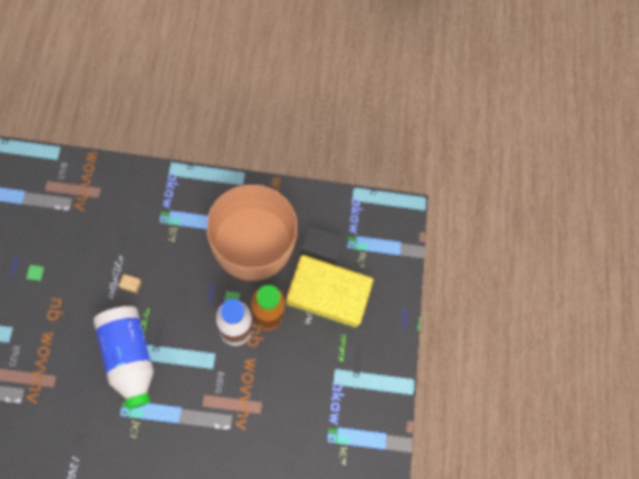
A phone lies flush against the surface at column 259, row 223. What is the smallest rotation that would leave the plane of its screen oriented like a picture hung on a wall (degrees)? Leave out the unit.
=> 90
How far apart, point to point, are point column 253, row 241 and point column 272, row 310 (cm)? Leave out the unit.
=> 15.7
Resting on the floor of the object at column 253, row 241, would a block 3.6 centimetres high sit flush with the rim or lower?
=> Yep
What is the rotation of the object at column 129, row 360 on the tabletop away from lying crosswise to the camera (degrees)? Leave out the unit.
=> 71
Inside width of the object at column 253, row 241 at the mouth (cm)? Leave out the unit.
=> 12.3
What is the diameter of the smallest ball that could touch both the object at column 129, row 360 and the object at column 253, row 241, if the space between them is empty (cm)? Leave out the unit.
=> 13.2
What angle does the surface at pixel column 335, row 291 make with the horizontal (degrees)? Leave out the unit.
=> 0
